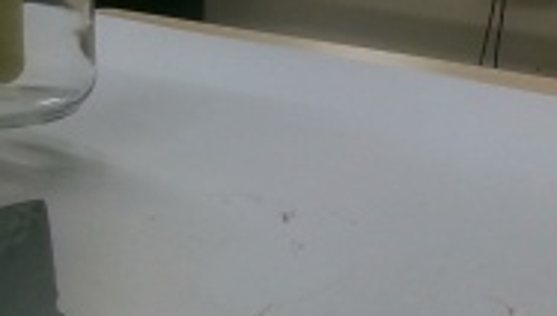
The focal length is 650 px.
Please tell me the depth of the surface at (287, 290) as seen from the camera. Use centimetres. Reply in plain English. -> Around 23.9 cm.
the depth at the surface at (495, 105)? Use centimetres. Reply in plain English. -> The depth is 40.5 cm.
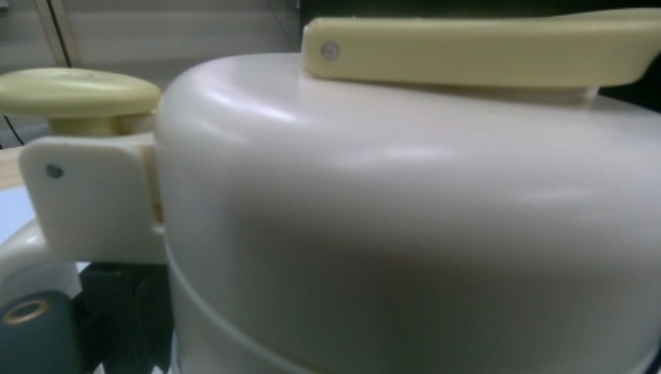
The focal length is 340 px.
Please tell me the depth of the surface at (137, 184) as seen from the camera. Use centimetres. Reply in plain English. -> Around 6.4 cm.
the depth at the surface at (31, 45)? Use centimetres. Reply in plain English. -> The depth is 96.8 cm.
